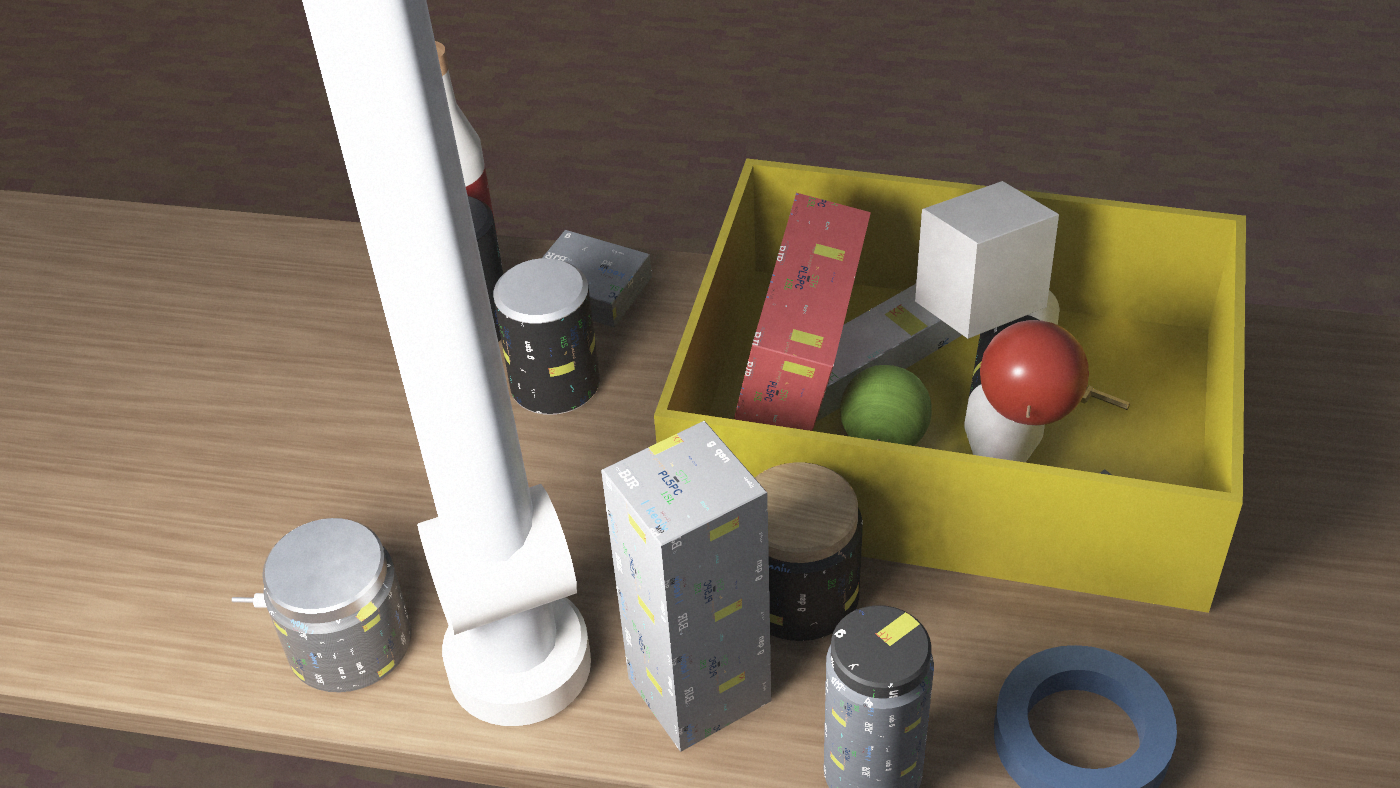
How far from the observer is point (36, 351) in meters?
1.376

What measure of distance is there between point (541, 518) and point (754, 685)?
7.45 inches

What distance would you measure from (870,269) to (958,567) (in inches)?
12.38

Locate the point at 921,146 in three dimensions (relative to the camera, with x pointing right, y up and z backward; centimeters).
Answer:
(40.0, 44.7, -288.6)

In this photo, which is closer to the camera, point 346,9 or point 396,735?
point 346,9

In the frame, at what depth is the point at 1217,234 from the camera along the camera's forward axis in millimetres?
1259

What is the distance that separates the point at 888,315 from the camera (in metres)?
1.307

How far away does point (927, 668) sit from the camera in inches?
37.20

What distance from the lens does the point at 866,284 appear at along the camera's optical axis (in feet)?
4.541

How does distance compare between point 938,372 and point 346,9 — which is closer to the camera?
point 346,9

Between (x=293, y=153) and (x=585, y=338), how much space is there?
6.113 ft

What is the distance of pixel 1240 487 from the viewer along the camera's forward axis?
105.7 centimetres

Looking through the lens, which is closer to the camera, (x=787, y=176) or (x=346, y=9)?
(x=346, y=9)

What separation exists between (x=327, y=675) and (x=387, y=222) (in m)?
0.393

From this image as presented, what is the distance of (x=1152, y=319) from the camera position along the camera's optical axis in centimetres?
133.6

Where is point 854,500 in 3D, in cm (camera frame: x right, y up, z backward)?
(10.5, -7.2, -108.5)

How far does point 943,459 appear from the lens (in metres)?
1.086
